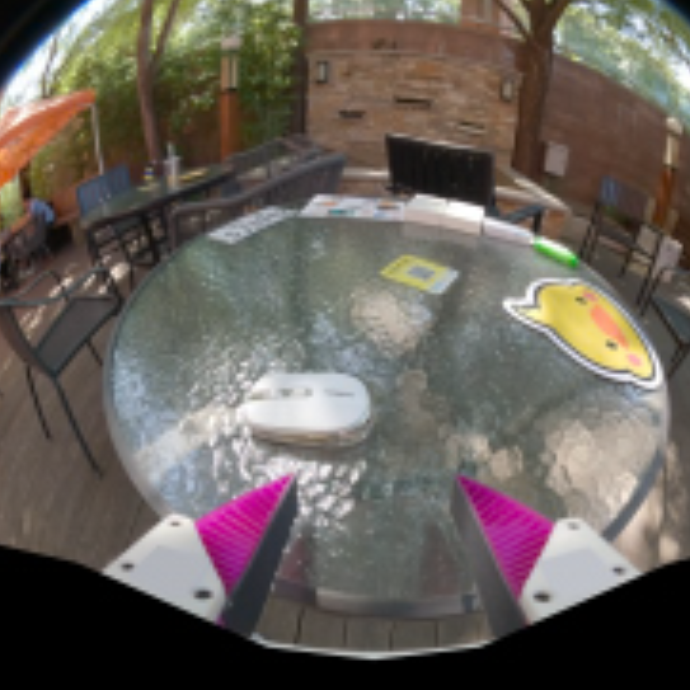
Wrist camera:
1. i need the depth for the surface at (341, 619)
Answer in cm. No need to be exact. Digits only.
64
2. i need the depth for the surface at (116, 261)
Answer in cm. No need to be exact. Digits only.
238
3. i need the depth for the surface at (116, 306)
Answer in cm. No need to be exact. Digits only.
100
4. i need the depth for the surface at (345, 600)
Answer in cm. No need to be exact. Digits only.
15
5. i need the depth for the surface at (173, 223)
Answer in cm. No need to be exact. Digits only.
89
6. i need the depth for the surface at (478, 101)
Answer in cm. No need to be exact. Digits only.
292
